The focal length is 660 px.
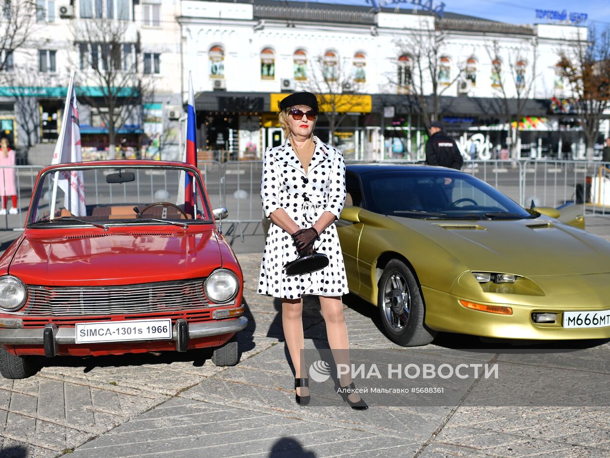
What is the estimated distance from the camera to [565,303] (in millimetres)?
4662

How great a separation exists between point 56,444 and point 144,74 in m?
37.7

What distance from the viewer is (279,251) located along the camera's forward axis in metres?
3.98

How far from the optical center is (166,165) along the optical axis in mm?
5944

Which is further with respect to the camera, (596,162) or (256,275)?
(596,162)

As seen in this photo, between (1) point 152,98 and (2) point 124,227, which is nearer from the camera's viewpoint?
(2) point 124,227

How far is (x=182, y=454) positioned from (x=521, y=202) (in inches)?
447

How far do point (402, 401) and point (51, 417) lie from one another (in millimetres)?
2161

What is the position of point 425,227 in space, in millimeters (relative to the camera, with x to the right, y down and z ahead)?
(1017, -12, 5559)

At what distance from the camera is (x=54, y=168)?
586 centimetres

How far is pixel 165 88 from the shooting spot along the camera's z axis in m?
39.3

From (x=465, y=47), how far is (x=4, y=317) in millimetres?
43791

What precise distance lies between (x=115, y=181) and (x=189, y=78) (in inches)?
180

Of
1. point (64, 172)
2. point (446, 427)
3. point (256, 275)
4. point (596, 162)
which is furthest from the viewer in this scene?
point (596, 162)

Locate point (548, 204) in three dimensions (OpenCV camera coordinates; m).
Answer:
(6.16, -0.61, 16.73)

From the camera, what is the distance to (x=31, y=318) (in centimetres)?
427

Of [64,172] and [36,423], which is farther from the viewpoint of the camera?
[64,172]

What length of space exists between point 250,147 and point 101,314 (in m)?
35.9

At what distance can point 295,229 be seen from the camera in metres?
3.89

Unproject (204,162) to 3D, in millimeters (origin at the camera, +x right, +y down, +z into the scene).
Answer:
(-2415, -1598, 15795)

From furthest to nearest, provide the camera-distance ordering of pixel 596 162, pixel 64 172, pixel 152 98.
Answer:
pixel 152 98 → pixel 596 162 → pixel 64 172

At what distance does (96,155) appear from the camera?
3766 cm

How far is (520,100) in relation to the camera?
43450 millimetres
